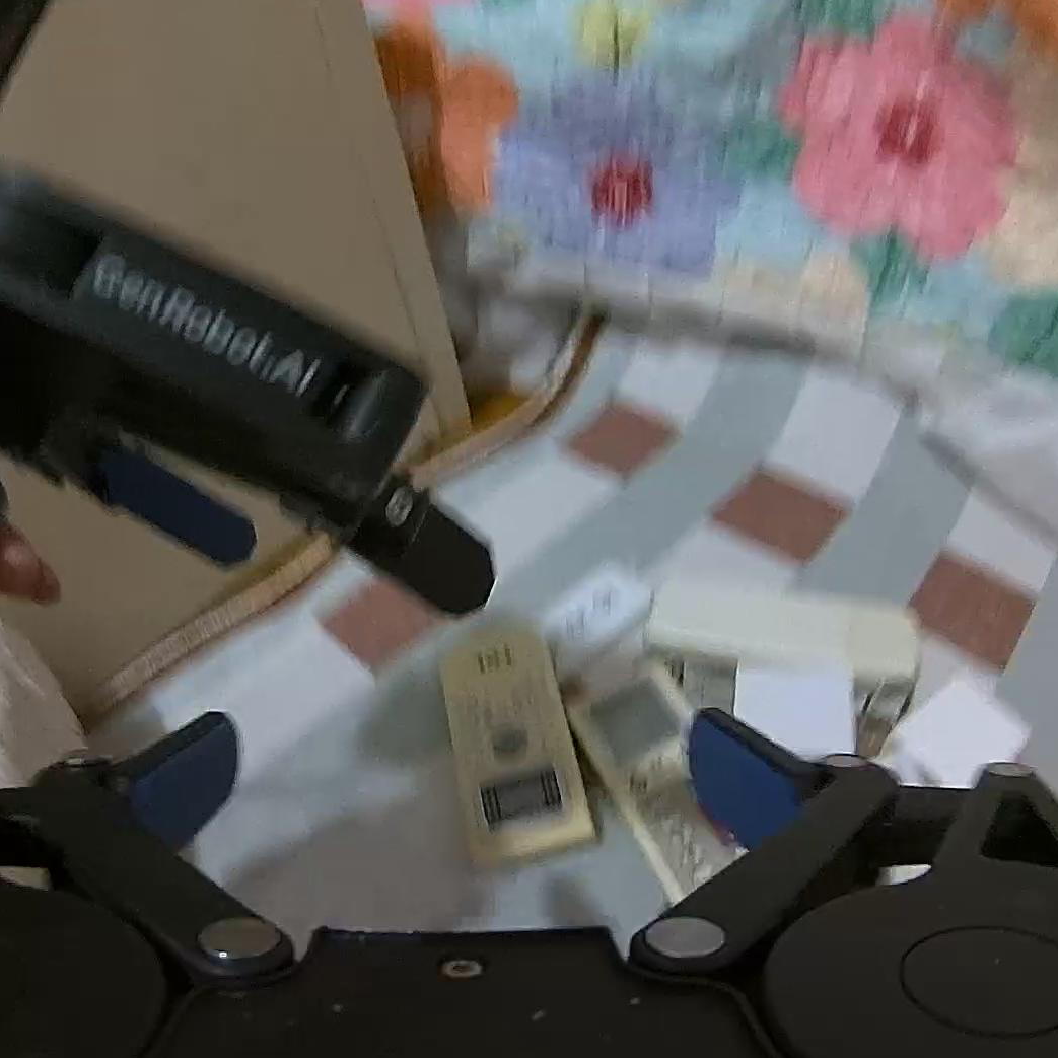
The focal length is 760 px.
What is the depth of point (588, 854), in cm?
29.7
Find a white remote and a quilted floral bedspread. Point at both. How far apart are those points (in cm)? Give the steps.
White remote: pixel (522, 800), depth ≈ 31.2 cm
Quilted floral bedspread: pixel (974, 95), depth ≈ 28.9 cm
Gap across the image ≈ 44.1 cm
Depth gap = 31.2 - 28.9 = 2.3 cm
Straight-line distance = sqrt(gap across the image^2 + depth gap^2) = sqrt(44.1^2 + 2.3^2) = 44.2 cm
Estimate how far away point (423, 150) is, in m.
0.479
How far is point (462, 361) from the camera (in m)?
0.595
